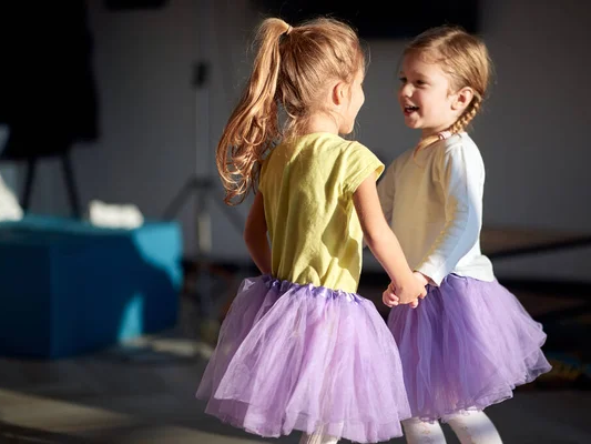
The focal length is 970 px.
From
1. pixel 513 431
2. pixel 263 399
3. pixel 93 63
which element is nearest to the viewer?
pixel 263 399

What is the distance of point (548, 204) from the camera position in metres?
4.64

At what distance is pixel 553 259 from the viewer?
15.3ft

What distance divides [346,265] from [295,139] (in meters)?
0.25

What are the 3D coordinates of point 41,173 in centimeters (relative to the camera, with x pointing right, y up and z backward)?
(-151, 29, -576)

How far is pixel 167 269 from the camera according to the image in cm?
399

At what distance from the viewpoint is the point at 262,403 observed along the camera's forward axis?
5.66 feet

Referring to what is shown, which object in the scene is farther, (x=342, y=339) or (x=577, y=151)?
(x=577, y=151)

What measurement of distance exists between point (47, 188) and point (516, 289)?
2818 millimetres

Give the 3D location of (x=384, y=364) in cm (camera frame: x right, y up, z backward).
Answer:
(16, -26, -177)

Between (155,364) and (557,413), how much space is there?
1384mm

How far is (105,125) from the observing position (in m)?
5.64

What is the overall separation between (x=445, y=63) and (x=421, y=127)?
0.14m

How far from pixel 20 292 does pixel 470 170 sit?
6.70ft

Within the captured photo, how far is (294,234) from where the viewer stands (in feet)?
5.91

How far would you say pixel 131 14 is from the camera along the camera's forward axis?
18.0ft

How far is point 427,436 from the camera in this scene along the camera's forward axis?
1983 mm

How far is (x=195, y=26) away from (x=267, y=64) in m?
3.65

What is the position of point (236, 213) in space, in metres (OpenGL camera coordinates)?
(-0.32, 0.05, -5.26)

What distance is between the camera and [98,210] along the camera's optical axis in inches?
161

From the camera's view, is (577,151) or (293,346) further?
(577,151)

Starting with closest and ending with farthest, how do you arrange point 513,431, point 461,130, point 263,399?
point 263,399 < point 461,130 < point 513,431

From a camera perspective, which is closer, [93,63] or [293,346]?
[293,346]
